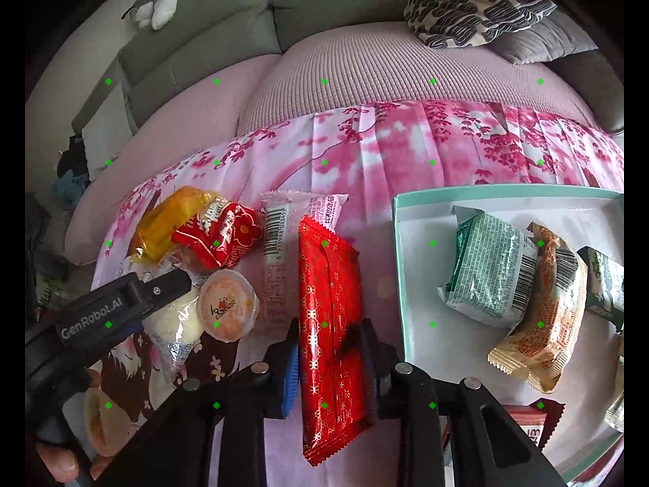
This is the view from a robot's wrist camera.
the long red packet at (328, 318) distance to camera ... 11 cm
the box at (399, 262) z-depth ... 12 cm
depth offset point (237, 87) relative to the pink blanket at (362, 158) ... 22 cm
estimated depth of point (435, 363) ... 12 cm
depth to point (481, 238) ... 11 cm
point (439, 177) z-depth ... 16 cm
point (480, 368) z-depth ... 11 cm
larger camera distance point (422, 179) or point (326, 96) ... point (326, 96)
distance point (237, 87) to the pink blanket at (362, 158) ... 47 cm
